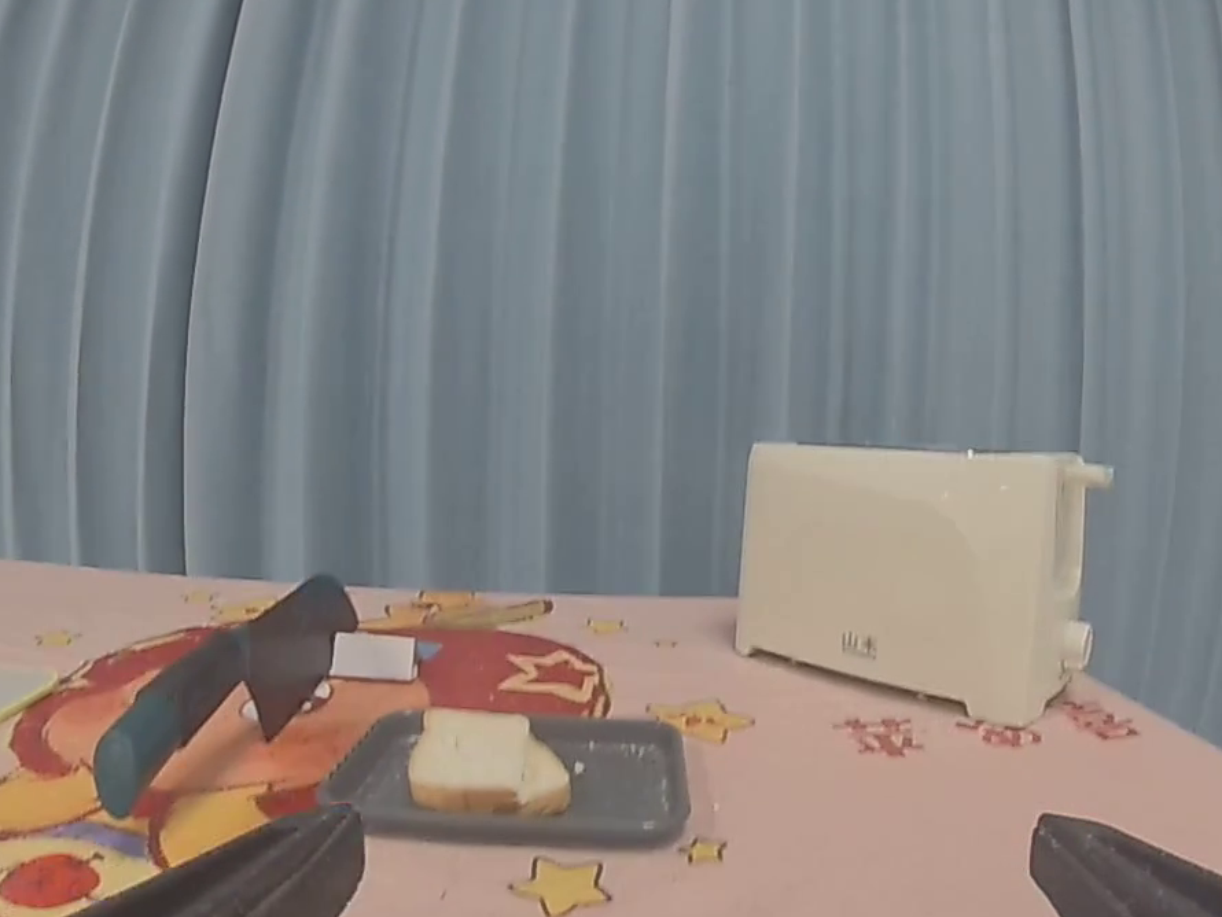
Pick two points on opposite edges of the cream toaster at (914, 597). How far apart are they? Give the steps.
True size ≈ 14.9 cm
Endpoints: (903, 689), (932, 450)
Size in the image = sqrt((932 - 903)^2 + (689 - 450)^2) = 241 px
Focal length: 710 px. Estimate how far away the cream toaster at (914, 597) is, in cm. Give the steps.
Distance = focal length * true size / size in the image = 710 * 14.9 / 241 = 43.9 cm
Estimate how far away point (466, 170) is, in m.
1.105
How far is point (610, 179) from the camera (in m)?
1.123
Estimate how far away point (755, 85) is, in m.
1.127
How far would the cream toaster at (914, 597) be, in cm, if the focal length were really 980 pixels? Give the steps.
Distance = focal length * true size / size in the image = 980 * 14.9 / 241 = 60.6 cm
